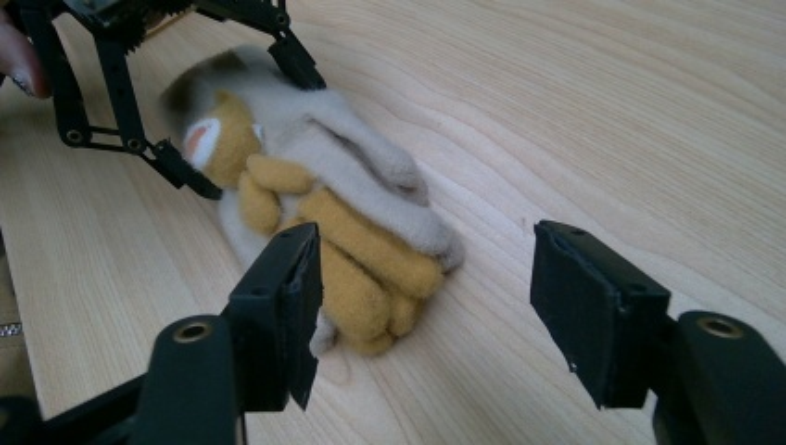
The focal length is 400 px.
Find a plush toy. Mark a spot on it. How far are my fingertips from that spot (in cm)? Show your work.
Where the fingertips would meet: at (423, 253), depth ~ 11.2 cm
Plush toy: at (278, 143), depth ~ 18.5 cm
Forward = object depth - fingertip depth = 18.5 - 11.2 = 7.3 cm
Right of the fingertips ~ -6.1 cm
Down from the fingertips ~ -4.5 cm
Total distance = sqrt(forward**2 + right**2 + down**2) = sqrt(7.3**2 + (-6.1)**2 + (-4.5)**2) = 10.5 cm
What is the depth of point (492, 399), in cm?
14.8
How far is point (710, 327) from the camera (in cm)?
6.5
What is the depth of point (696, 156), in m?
0.181
